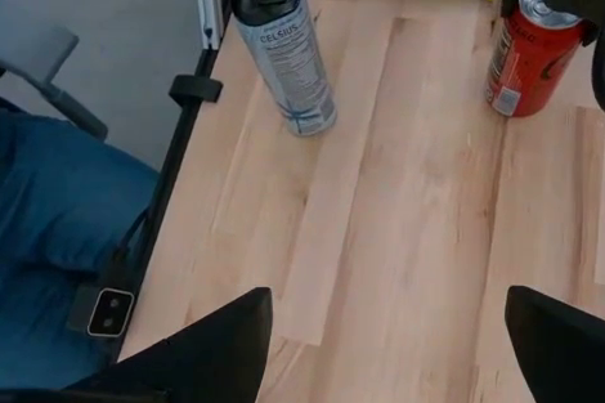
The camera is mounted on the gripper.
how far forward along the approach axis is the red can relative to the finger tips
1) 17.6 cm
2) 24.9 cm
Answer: 2)
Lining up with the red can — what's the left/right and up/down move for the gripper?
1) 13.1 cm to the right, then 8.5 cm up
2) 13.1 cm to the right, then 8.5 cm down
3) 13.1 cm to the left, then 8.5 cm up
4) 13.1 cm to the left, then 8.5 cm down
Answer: 1)
